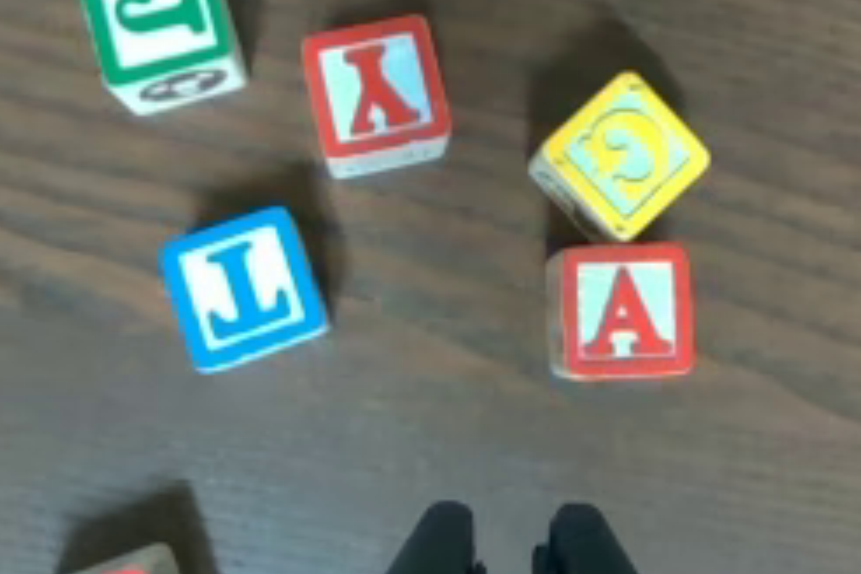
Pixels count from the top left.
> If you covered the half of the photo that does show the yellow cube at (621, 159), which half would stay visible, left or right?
left
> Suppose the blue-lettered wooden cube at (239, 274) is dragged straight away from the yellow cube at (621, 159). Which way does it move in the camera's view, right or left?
left
